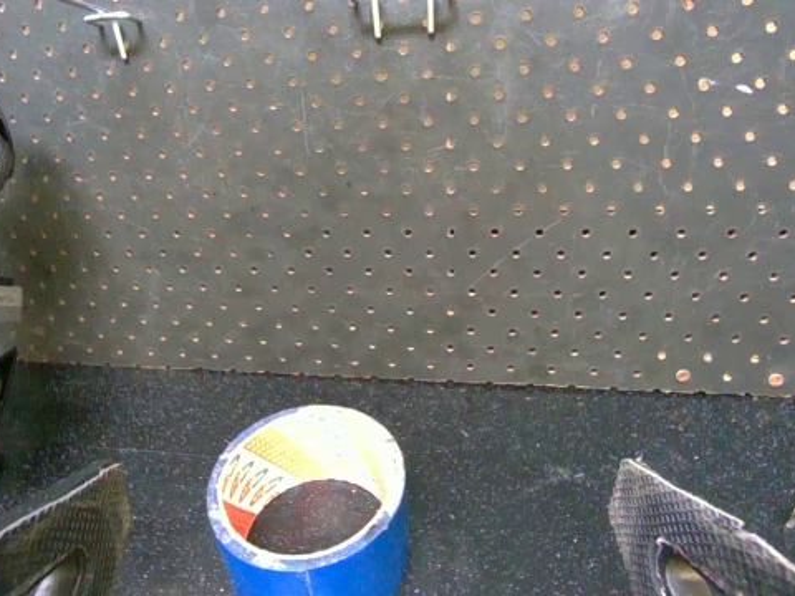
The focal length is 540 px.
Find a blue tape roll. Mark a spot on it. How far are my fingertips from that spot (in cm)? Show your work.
Where the fingertips would meet: at (373, 469), depth: about 9.9 cm
Blue tape roll: at (317, 441), depth: about 27.3 cm
Forward = object depth - fingertip depth = 27.3 - 9.9 = 17.4 cm
Right of the fingertips: about -2.8 cm
Down from the fingertips: about 3.9 cm
Distance = sqrt(forward^2 + right^2 + down^2) = sqrt(17.4^2 + (-2.8)^2 + 3.9^2) = 18.1 cm
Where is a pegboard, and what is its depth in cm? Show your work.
Position in the image: (563, 196)
Edges: (375, 40), (375, 374)
Size in pixels = 374 - 40 = 334 px
True size: about 20.8 cm
Distance = focal length * true size / size in pixels = 540 * 20.8 / 334 = 33.6 cm
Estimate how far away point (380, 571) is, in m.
0.22
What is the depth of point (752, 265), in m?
0.31
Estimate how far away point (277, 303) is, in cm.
36.8
